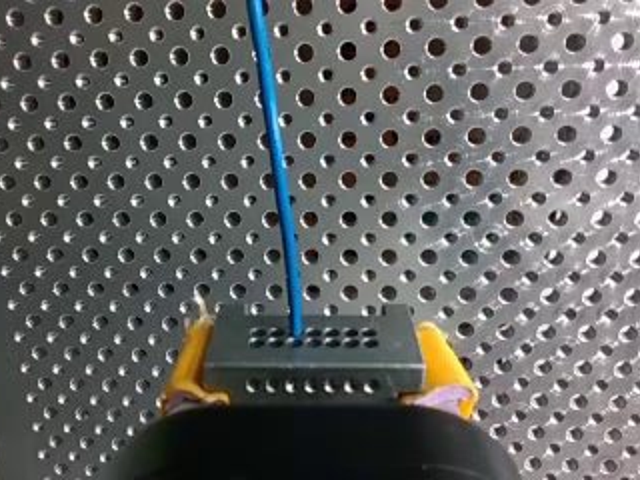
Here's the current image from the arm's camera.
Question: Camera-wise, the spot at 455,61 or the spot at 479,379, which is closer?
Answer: The spot at 455,61

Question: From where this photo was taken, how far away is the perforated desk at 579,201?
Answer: 29.5 cm

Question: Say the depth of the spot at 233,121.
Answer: 29.7 cm

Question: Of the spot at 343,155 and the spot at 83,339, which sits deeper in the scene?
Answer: The spot at 83,339

